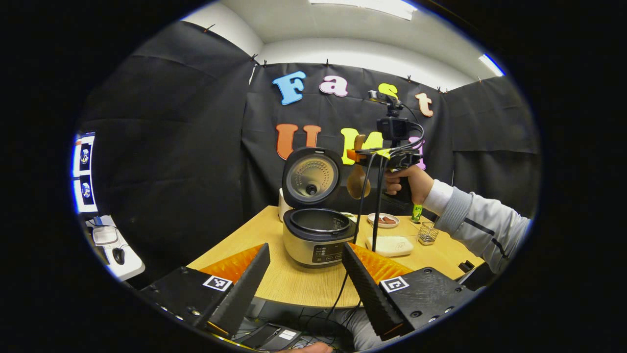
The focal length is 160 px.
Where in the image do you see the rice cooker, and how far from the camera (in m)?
(316,235), 0.389 m

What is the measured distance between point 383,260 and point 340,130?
103.6 centimetres

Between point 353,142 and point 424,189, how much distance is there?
2.553 feet

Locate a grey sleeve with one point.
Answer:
(477,223)

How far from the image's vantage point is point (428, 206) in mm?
303

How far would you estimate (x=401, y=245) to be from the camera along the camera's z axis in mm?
476

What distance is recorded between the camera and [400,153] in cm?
31.3

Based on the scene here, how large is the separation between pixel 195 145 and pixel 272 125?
550 millimetres

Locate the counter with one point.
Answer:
(274, 279)

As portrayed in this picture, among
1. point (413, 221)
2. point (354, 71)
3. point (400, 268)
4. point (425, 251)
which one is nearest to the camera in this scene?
point (400, 268)

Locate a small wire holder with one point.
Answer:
(427,233)

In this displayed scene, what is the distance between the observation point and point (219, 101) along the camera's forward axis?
2.437 feet

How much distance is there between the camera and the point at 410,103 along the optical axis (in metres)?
0.966

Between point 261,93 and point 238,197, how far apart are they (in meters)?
0.903

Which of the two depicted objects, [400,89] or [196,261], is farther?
[400,89]

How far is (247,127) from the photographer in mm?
988

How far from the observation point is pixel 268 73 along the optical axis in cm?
97.4

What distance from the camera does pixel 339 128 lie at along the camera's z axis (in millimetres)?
1025

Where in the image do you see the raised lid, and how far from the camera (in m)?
(311, 178), 0.573 m

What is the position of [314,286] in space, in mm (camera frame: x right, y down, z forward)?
(5, 319, 314)

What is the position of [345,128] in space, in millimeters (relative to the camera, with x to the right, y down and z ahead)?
(233, -398, 1025)

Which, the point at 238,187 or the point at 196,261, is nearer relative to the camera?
the point at 196,261
